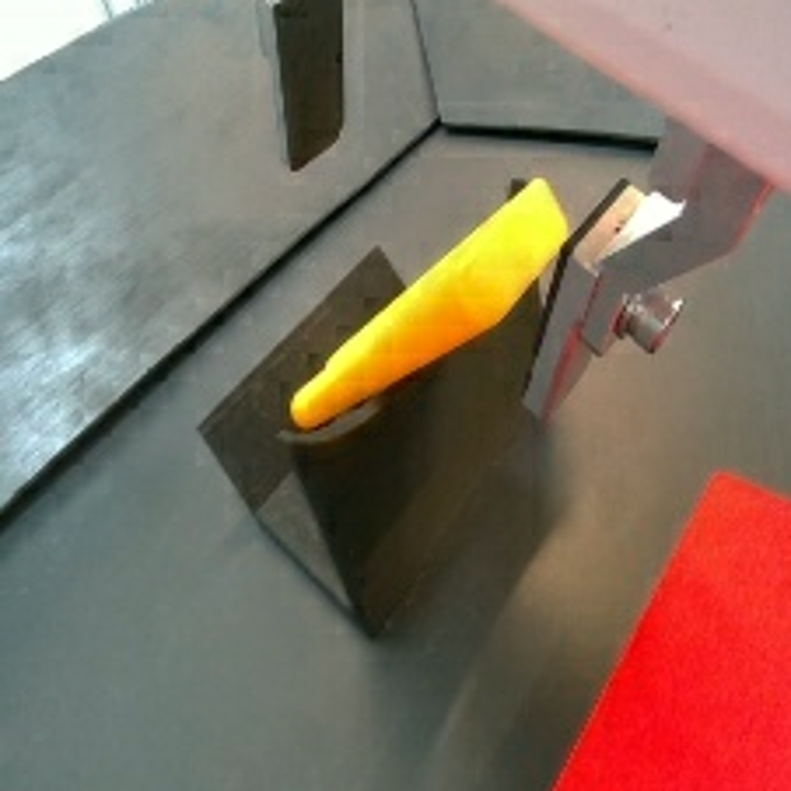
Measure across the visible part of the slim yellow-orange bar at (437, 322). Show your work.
Real size: about 2.1 cm
Edge pixels: (407, 288), (458, 346)
Size in pixels = sqrt((458 - 407)^2 + (346 - 288)^2) = 77 px
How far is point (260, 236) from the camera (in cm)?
40.2
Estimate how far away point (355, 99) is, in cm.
46.1
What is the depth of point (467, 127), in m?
0.46
